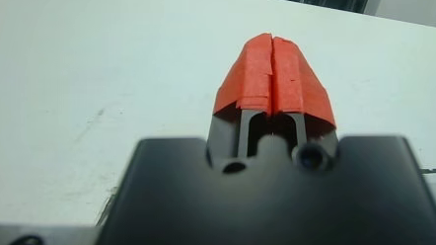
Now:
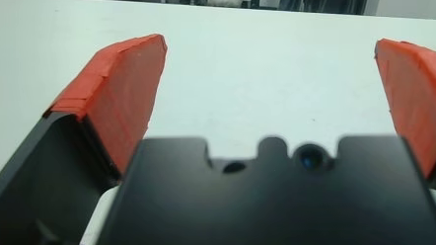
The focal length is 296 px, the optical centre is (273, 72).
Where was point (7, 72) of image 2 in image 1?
[1, 28]
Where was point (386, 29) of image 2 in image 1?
[385, 30]
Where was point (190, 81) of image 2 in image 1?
[189, 58]
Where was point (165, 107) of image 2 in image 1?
[162, 80]
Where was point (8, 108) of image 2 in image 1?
out of view
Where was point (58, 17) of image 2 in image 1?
out of view
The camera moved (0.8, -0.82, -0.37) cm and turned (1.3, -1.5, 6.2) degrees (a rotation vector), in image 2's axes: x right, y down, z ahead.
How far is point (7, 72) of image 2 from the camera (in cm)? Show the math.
Same point in image 1: (1, 28)
Lens distortion: small
With the camera's turn undone = (1, 28) rotated by (-1.3, 1.5, -6.2) degrees = (13, 64)
Disparity in y = 64 - 72 = -8 px, too small to triangulate
Depth ≈ 29.2 cm
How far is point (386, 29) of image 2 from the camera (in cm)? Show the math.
Same point in image 1: (385, 30)
Lens distortion: small
With the camera's turn undone = (385, 30) rotated by (-1.3, 1.5, -6.2) degrees = (389, 24)
Disparity in y = 24 - 29 = -5 px, too small to triangulate
Depth ≈ 71.6 cm
